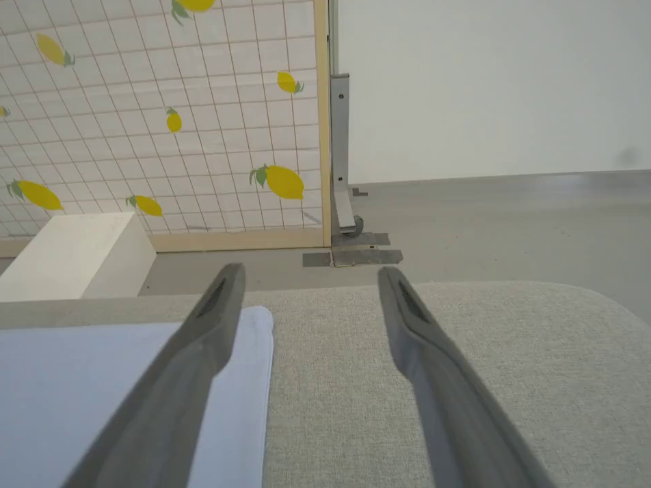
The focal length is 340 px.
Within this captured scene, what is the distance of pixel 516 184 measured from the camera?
1091mm

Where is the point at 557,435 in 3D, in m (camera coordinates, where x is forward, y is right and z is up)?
(0.225, 0.150, -0.124)

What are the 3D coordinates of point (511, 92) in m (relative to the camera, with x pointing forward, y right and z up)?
(0.819, 0.438, 0.358)

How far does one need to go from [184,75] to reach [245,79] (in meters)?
0.111

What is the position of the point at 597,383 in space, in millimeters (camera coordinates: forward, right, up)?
(256, 199, -102)

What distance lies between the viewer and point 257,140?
0.680 m

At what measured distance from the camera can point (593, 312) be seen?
0.316m

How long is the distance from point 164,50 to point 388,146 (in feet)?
1.853

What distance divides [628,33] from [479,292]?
32.56 inches

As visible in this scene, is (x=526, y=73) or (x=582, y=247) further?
(x=582, y=247)

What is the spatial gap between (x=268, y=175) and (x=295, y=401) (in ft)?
1.879

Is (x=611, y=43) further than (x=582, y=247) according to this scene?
No

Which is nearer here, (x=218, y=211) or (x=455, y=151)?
(x=218, y=211)

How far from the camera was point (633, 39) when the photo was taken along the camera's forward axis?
75.0 cm

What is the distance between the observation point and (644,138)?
0.912 metres

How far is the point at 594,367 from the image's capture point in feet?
0.874

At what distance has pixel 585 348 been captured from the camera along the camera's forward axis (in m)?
0.281

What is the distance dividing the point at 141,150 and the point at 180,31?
255mm

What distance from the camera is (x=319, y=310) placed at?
30.4 centimetres

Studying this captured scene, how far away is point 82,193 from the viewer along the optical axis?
743 mm

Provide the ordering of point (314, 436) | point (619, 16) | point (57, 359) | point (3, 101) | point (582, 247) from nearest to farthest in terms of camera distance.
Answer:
point (314, 436) → point (57, 359) → point (3, 101) → point (619, 16) → point (582, 247)

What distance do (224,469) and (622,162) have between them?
1.213 m

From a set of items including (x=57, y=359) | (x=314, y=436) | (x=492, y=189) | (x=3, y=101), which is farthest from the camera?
(x=492, y=189)
